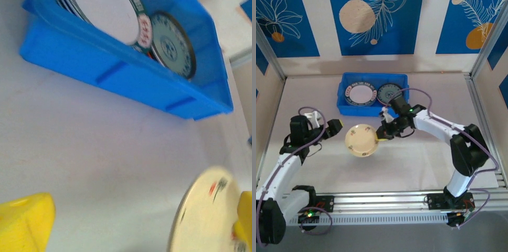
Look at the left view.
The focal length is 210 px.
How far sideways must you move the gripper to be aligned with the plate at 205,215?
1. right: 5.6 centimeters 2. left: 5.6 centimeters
1
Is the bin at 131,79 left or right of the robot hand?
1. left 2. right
1
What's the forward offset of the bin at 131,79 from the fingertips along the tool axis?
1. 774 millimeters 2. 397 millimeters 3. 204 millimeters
3
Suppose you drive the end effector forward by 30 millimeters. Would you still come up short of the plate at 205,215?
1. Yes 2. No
1
